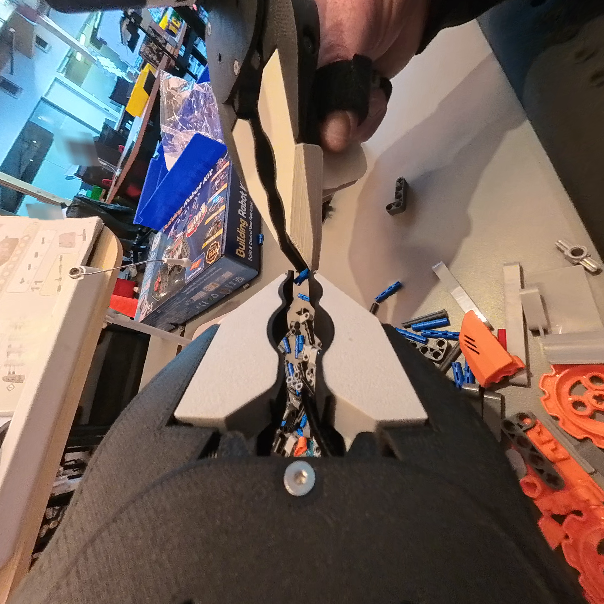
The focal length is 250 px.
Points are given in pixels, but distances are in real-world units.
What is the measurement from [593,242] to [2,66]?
25.868 feet

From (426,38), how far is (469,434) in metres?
0.231

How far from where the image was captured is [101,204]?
8.849 feet

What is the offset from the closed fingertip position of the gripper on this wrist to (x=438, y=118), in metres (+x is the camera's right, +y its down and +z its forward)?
(0.120, -0.147, 0.073)

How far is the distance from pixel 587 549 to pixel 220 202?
42.0 centimetres

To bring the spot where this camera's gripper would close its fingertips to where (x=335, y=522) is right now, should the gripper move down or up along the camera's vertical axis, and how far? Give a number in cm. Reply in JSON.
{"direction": "down", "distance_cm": 5.3}

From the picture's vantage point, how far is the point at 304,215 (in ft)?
0.438

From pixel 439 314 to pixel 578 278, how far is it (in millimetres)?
69

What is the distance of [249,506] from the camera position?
0.149 ft

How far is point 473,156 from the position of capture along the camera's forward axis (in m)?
0.194

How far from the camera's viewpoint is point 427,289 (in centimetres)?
18.9

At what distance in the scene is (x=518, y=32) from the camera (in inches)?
7.05

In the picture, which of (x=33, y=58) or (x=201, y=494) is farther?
(x=33, y=58)

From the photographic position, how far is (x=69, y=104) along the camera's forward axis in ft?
15.824

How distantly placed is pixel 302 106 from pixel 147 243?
14.717 ft

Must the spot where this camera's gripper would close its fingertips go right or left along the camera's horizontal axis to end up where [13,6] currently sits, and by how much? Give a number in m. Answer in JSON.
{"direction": "left", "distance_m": 4.724}

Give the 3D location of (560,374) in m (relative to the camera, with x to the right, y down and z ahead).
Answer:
(0.124, 0.035, 0.122)

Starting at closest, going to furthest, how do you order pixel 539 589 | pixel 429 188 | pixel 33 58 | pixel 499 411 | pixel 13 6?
pixel 539 589
pixel 499 411
pixel 429 188
pixel 13 6
pixel 33 58

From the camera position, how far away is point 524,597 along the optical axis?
36 mm

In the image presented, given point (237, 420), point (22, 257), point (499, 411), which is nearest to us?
point (237, 420)

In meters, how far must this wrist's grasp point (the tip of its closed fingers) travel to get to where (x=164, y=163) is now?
0.691

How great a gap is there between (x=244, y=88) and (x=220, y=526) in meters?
0.190

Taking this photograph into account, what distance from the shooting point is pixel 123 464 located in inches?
2.16

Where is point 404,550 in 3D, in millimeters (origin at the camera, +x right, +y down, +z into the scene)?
(16, 40, 41)

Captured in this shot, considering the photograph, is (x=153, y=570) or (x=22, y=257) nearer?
(x=153, y=570)

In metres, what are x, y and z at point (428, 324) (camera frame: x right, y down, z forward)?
(0.088, 0.016, 0.177)

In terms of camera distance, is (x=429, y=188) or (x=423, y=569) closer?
(x=423, y=569)
